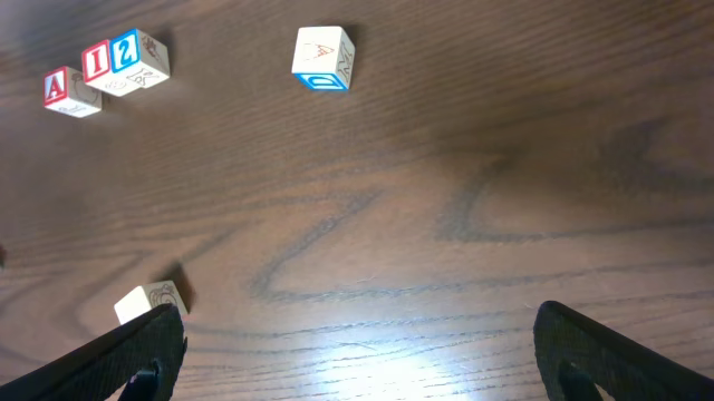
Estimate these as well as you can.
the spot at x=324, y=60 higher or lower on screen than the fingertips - Higher.
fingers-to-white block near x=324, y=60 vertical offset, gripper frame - 5.6 centimetres up.
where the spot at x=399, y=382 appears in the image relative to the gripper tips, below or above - Below.
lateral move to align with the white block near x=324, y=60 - 1.9 centimetres left.
